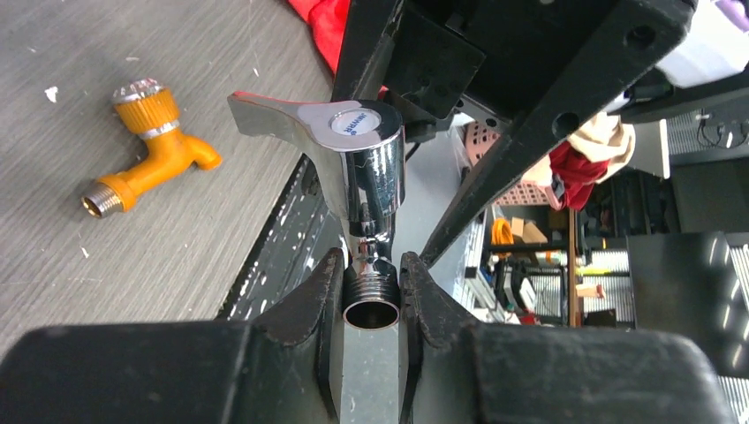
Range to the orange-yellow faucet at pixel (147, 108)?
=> 26.4 centimetres
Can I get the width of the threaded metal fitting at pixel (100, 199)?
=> 2.1 centimetres
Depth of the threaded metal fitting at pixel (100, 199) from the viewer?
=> 24.6 centimetres
